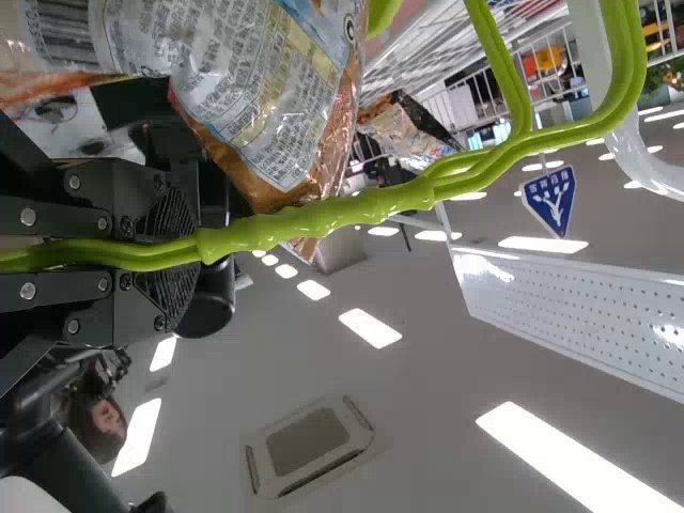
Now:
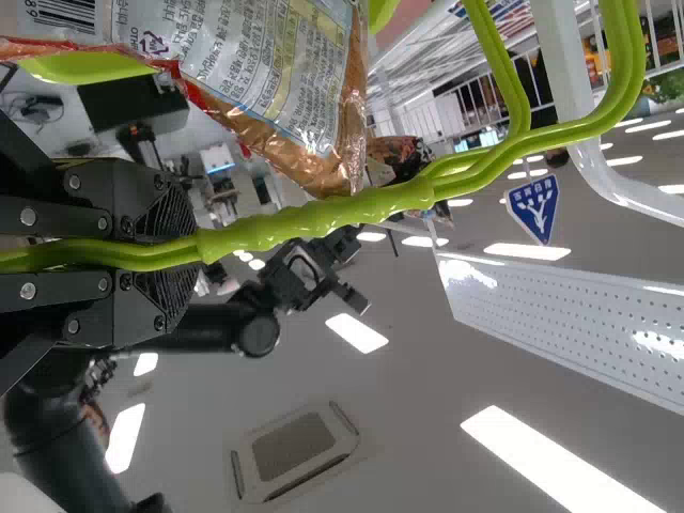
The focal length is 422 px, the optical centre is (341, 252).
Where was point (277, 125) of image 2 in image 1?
moved
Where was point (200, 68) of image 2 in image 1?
moved
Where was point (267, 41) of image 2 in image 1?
moved
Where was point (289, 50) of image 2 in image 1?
moved
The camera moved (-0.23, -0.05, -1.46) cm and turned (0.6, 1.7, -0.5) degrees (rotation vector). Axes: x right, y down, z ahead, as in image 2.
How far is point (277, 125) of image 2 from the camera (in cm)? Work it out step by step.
Same point in image 1: it moved, so can't triangulate
Depth ≈ 18.1 cm
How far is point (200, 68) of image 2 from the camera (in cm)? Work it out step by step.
Same point in image 1: it moved, so can't triangulate
Depth ≈ 16.6 cm
